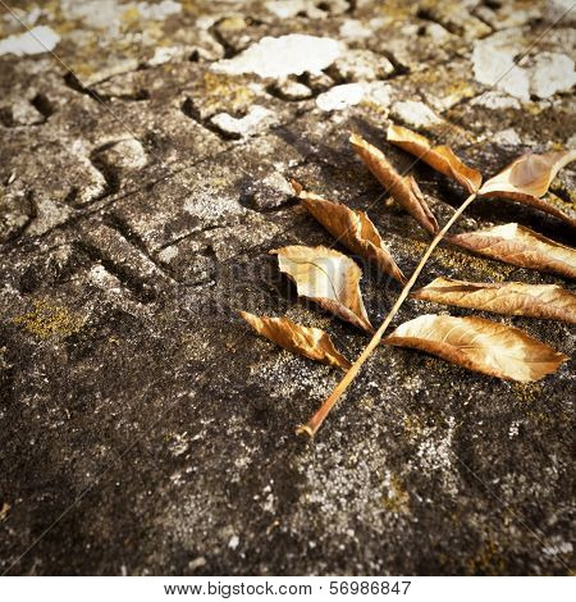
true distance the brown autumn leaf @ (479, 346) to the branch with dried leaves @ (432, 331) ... 2 cm
